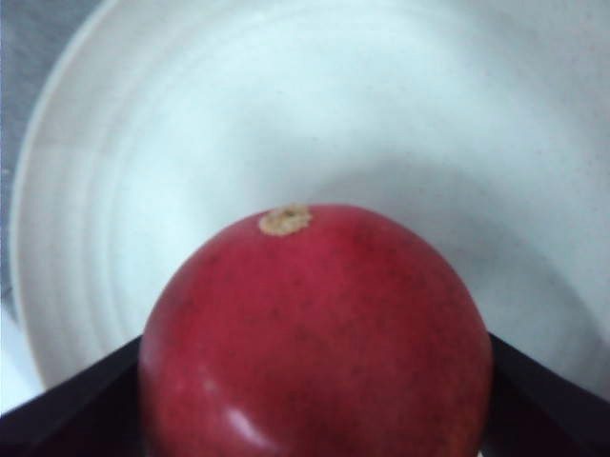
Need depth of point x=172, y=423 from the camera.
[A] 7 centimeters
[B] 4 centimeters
[A]
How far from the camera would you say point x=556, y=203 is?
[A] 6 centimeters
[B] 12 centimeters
[B]
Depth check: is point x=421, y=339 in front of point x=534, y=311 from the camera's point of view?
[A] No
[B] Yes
[B]
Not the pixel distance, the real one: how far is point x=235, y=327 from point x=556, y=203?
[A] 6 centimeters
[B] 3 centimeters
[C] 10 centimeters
[C]
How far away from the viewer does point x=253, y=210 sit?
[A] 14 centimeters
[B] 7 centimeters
[A]
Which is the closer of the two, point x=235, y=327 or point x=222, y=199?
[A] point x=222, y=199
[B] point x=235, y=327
[B]
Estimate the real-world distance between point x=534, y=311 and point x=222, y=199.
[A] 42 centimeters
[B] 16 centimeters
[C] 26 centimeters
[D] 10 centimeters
[D]
